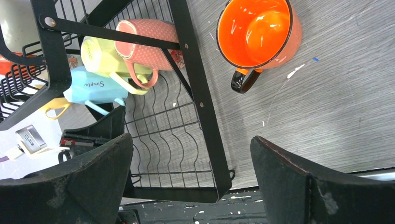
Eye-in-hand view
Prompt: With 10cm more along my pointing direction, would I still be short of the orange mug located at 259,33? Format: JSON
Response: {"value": true}

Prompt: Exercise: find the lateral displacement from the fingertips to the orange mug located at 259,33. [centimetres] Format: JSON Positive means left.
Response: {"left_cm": -9.6}

